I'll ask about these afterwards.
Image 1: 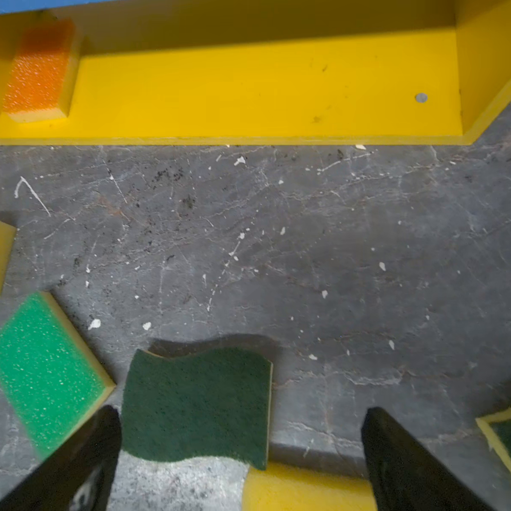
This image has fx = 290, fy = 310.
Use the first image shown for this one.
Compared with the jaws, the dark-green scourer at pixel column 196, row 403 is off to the left.
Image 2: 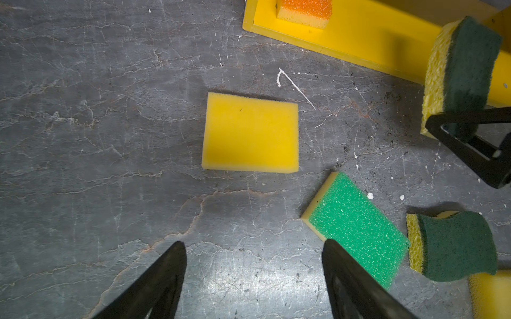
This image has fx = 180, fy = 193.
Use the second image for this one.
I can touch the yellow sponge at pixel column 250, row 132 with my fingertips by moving 0.2 cm left, 2.3 cm up and 10.9 cm forward.
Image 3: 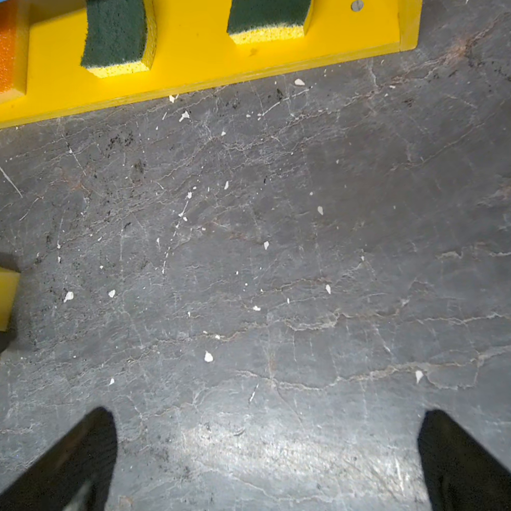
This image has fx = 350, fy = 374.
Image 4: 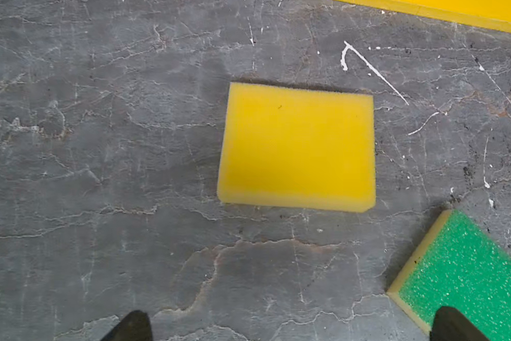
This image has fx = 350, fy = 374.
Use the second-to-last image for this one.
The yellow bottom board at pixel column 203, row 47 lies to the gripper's left.
